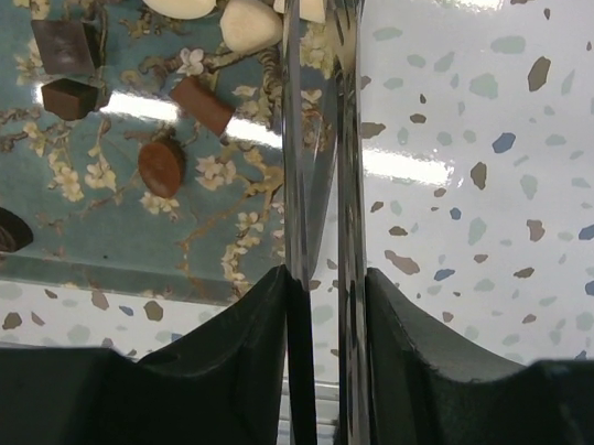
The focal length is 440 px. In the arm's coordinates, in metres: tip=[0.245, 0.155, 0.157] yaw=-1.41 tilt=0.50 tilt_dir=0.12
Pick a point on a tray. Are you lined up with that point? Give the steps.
Tray: at (197, 246)
Where the gripper would land: (324, 173)
Gap right in the picture ≈ -0.089 m
Gap up in the picture ≈ -0.053 m
Picture right, in the arm's axes = (cos(yaw), sin(yaw)) = (cos(-1.41), sin(-1.41)) = (0.160, -0.987)
Picture up, in the arm's axes = (-sin(yaw), cos(yaw)) = (0.987, 0.160)
Move = gap right × picture right + gap up × picture up = -0.089 × (0.160, -0.987) + (-0.053) × (0.987, 0.160) = (-0.067, 0.079) m
New position = tip + move = (0.245, 0.155) + (-0.067, 0.079) = (0.178, 0.234) m
Length of the move = √((-0.067)² + 0.079²) = 0.104 m
Lined up (within 0.02 m)? 0.104 ≥ 0.02, so no
